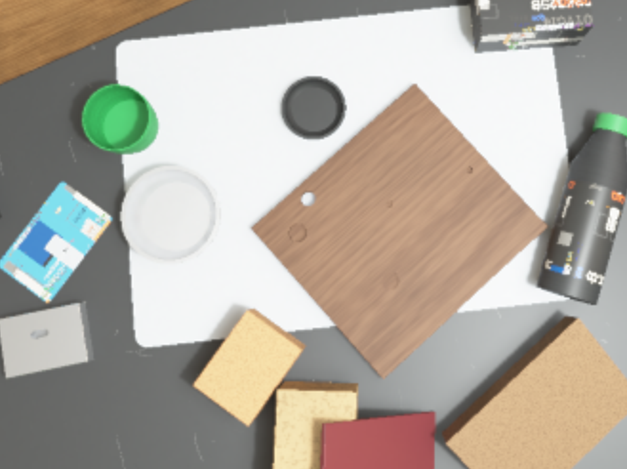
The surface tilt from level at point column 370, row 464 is 44°.
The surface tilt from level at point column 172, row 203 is 0°.
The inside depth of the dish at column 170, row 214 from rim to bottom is 1.9cm.
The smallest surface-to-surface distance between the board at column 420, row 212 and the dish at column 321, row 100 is 1.3cm.
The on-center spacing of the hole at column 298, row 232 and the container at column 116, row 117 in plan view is 16.9cm.
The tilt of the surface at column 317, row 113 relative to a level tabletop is 0°.
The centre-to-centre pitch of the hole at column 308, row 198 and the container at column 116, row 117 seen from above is 16.3cm.
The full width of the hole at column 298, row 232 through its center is 1.5cm.
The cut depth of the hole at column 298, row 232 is 0.6cm.
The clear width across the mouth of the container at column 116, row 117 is 5.2cm.
